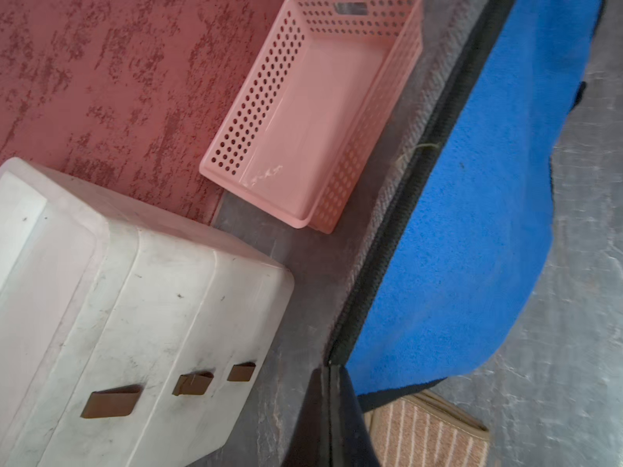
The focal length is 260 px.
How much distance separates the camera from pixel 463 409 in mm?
268

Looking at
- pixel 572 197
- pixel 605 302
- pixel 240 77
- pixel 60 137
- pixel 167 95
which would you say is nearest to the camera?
pixel 605 302

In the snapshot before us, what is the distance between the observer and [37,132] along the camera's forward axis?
34.6 cm

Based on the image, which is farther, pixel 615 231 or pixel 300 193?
pixel 300 193

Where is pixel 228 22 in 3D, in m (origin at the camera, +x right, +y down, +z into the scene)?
(-0.154, -0.371, 0.502)

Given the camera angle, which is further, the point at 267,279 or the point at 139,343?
the point at 267,279

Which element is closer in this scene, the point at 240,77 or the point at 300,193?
the point at 300,193

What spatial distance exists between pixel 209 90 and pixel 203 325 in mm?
411

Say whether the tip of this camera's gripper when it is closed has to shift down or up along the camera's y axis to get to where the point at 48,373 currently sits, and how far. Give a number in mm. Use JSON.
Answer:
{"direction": "down", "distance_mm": 43}

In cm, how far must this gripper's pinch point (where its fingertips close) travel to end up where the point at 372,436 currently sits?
25.6

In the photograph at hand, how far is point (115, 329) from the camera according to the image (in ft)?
0.73

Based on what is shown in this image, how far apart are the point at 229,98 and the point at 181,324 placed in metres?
0.44

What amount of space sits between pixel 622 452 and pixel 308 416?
1.071 feet

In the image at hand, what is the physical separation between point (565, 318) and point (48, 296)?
1.591 feet

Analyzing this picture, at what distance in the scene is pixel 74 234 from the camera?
0.824 feet

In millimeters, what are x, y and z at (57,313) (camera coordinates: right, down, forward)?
(-193, 57, 215)

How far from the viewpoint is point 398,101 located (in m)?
0.40

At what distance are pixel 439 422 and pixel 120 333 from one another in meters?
0.30

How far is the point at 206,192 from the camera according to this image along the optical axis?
1.795 feet

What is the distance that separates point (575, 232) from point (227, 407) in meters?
0.47

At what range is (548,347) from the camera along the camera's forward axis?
0.804 feet

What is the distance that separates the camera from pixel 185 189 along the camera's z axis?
1.680 feet

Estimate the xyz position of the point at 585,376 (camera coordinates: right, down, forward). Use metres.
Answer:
(0.258, 0.125, 0.227)

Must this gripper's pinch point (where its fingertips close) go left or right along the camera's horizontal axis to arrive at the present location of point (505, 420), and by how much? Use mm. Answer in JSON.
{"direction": "right", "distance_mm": 188}

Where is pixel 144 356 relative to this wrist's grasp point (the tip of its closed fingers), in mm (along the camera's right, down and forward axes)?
(-157, 55, 155)

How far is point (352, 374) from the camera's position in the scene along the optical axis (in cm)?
10.4

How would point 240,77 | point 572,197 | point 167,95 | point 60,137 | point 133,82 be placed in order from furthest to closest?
point 240,77
point 167,95
point 133,82
point 60,137
point 572,197
